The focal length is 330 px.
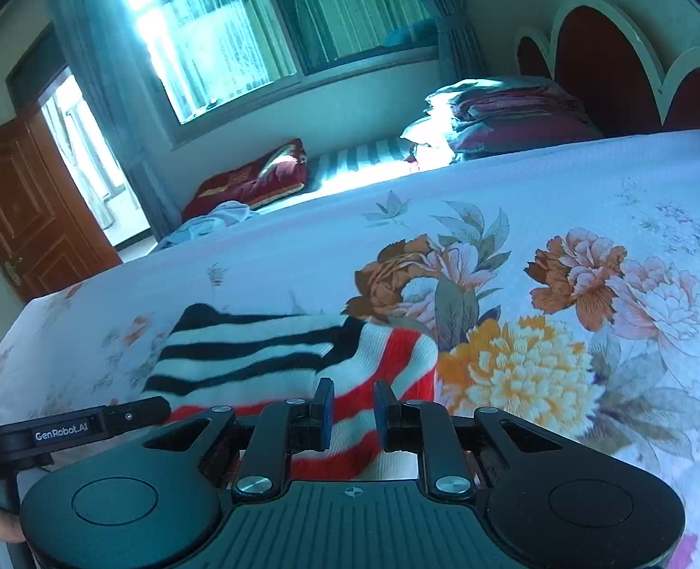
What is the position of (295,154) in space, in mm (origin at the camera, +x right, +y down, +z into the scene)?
(-258, -620, 1505)

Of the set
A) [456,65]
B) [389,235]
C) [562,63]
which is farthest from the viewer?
[456,65]

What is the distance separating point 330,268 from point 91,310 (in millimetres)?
486

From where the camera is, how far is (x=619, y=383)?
0.507ft

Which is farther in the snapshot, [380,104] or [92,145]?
[92,145]

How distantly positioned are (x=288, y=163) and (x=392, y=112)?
0.650 meters

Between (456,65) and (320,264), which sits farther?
(456,65)

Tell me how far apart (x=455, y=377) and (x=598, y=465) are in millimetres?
160

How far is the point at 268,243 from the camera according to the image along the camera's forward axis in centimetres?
43.1

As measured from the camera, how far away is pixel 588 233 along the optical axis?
0.259m

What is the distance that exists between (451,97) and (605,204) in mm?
761

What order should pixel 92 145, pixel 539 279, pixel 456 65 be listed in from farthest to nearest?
pixel 92 145, pixel 456 65, pixel 539 279

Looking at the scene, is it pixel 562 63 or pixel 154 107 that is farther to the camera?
pixel 154 107

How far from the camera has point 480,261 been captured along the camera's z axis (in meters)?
0.282

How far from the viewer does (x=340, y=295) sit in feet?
1.018

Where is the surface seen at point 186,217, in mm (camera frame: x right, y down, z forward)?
(-758, -322, 1416)

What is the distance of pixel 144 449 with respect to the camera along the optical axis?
0.191 ft

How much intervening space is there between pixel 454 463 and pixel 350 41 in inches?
84.08

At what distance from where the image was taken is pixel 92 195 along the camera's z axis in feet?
10.497

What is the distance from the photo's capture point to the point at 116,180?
3.350 metres

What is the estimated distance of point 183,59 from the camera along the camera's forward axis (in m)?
1.478

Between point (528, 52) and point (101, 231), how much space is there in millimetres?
3164

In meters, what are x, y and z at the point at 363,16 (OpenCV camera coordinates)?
(0.075, -1.583, 1.519)
